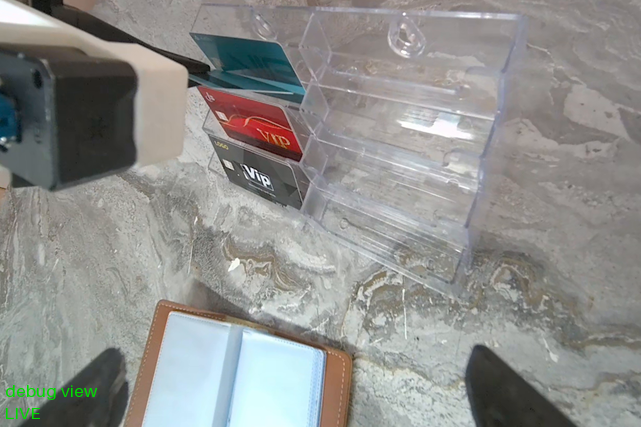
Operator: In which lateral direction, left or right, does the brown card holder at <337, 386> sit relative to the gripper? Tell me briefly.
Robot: Looks like right.
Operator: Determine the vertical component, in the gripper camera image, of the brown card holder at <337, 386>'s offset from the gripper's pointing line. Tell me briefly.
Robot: 116 millimetres down in the tool frame.
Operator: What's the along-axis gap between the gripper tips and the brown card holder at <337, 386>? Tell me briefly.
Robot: Something like 70 millimetres.
